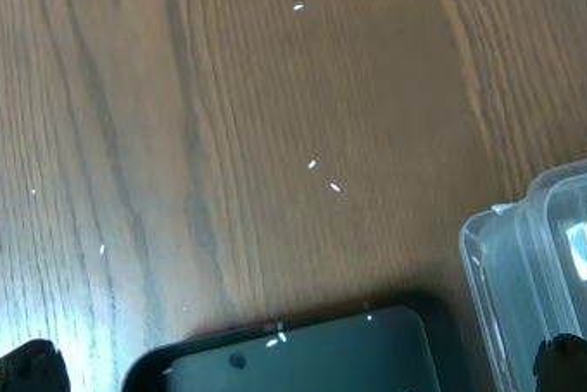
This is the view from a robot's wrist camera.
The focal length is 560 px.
The horizontal offset in the image from the tool tip to the black tray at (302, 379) is 0.003 m to the right.
For the arm to point straight at the black tray, its up/down shift in the gripper's own frame is 0.184 m down.
Projected onto the approach axis, the distance from the fingertips to the black tray comes to 0.173 m.
